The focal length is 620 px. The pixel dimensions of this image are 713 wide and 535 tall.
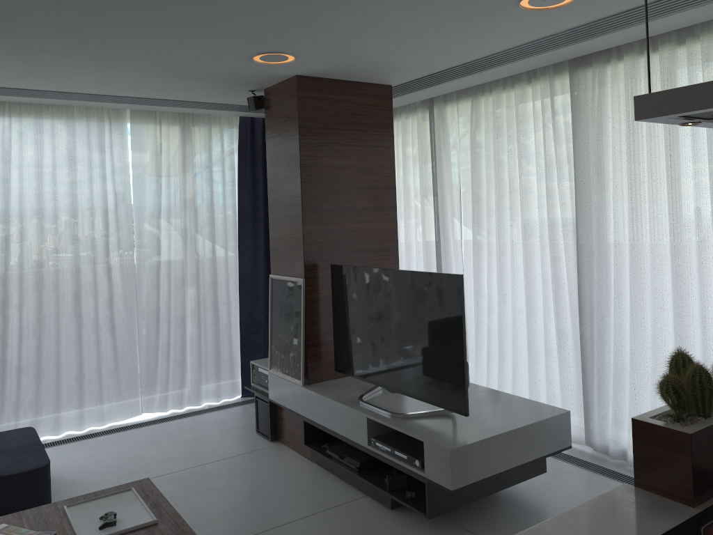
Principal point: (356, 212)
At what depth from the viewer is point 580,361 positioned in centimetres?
407

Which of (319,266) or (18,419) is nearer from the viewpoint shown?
(319,266)

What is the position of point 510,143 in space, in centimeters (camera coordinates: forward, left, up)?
(451, -113, 51)

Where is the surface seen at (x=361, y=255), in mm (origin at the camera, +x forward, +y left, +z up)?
(4314, -32, -299)

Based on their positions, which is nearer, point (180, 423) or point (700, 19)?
point (700, 19)

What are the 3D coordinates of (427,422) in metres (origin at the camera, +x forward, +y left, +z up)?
(3.23, -0.37, -1.10)

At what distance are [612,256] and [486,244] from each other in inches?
43.5

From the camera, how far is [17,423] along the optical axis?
4.56m

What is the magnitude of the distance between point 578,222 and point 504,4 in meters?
1.73

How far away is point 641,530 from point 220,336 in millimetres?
4369

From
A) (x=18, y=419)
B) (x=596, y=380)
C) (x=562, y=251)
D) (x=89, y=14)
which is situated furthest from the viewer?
(x=18, y=419)

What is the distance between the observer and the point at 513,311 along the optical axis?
14.8 ft

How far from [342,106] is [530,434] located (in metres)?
2.39

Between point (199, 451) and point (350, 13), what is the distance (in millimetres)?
3159

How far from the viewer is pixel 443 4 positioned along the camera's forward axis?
2819mm

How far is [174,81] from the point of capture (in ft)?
13.6

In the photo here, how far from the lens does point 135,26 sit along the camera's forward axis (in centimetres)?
296

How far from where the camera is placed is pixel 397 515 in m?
3.27

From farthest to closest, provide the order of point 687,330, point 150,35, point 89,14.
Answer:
1. point 687,330
2. point 150,35
3. point 89,14

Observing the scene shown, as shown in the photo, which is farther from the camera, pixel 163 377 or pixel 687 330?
pixel 163 377

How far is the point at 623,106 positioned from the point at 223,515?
3.32 m

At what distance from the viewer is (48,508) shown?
276 cm

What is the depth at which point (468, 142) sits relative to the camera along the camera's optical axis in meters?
4.88
